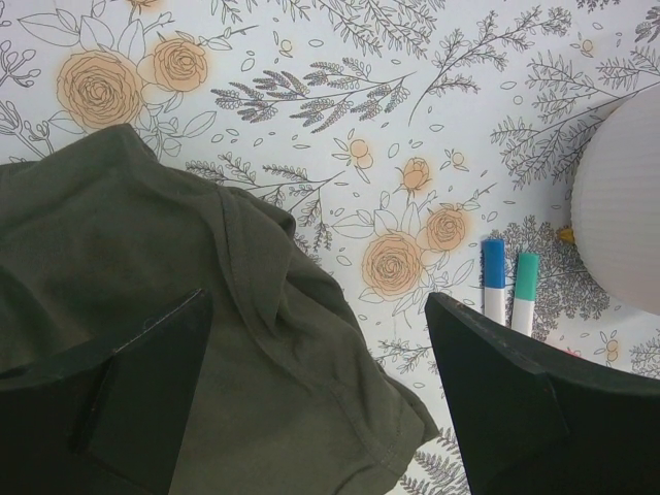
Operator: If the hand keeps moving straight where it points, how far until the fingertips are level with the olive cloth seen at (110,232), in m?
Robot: Estimated 0.040 meters.
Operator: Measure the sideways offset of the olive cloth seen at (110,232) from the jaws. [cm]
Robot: 9.4 centimeters left.
